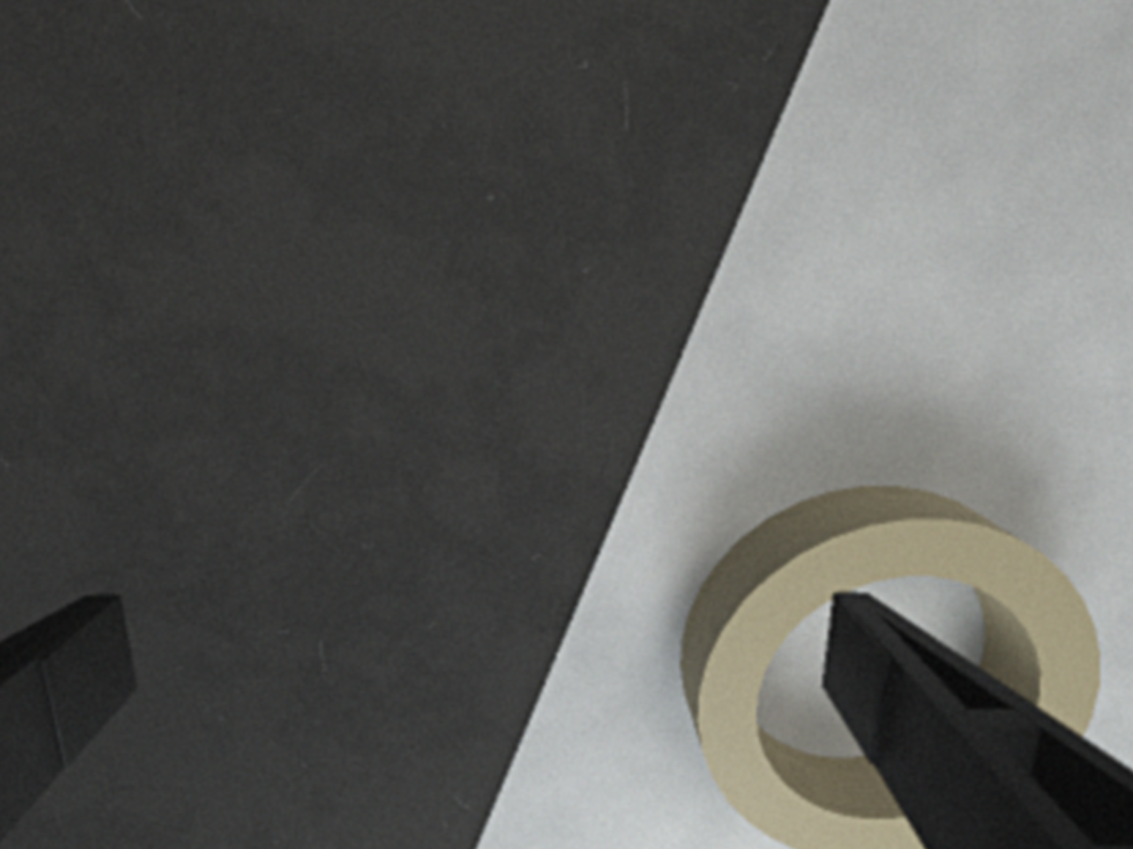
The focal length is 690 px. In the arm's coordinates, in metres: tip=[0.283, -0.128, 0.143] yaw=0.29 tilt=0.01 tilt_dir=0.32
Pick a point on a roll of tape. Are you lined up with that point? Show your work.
Roll of tape: pixel (844, 558)
Where the gripper would land: (504, 459)
Gap right in the picture ≈ 0.086 m
Gap up in the picture ≈ -0.017 m
Picture right, in the arm's axes = (cos(yaw), sin(yaw)) = (cos(0.29), sin(0.29)) = (0.958, 0.286)
Picture up, in the arm's axes = (-sin(yaw), cos(yaw)) = (-0.286, 0.958)
Move = gap right * picture right + gap up * picture up = 0.086 * (0.958, 0.286) + (-0.017) * (-0.286, 0.958) = (0.087, 0.008) m
Target = tip + move = (0.283, -0.128) + (0.087, 0.008) = (0.370, -0.120) m
Length of the move = sqrt(0.087^2 + 0.008^2) = 0.087 m
Lined up (within 0.02 m)? 0.087 >= 0.02, so no
